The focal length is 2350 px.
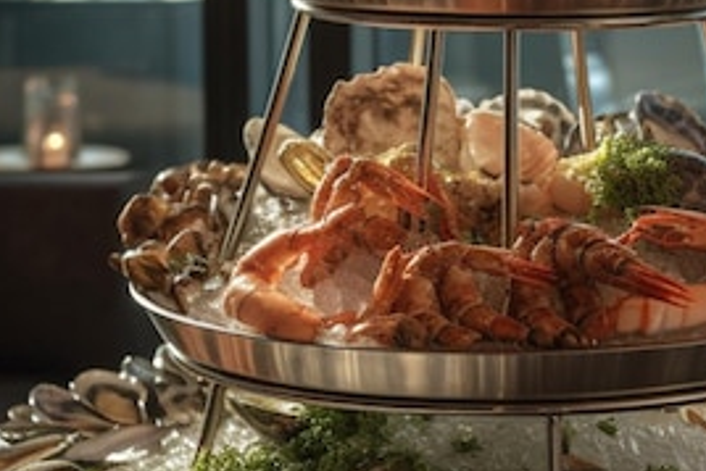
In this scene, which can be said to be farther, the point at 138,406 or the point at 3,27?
the point at 3,27

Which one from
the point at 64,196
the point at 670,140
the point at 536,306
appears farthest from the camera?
the point at 64,196

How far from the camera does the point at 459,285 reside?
226cm

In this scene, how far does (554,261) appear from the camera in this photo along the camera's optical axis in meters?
2.26

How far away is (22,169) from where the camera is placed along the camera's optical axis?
5.33 metres

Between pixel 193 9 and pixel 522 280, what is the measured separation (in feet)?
10.2

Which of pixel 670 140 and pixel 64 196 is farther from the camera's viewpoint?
pixel 64 196

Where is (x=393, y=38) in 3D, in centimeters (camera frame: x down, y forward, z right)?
(-43, 508, 9)

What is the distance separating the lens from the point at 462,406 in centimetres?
221

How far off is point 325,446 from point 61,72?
2879mm

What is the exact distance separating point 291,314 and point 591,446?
473mm

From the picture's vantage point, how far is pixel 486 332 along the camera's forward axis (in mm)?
2233

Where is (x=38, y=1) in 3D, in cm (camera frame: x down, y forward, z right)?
(-53, 532, -70)

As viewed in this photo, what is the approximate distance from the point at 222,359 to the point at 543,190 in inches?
16.5

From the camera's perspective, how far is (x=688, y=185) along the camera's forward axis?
2464mm

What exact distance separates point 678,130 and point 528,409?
2.05 ft

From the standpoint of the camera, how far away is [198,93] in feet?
17.3

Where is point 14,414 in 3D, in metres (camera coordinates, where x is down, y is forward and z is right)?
(0.23, 3.05, -0.43)

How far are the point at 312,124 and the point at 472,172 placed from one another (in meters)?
2.49

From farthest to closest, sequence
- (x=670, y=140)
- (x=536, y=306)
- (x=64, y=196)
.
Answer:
(x=64, y=196) → (x=670, y=140) → (x=536, y=306)

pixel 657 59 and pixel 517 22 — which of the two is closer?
pixel 517 22

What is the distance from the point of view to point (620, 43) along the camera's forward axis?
491cm

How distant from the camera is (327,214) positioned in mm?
2430
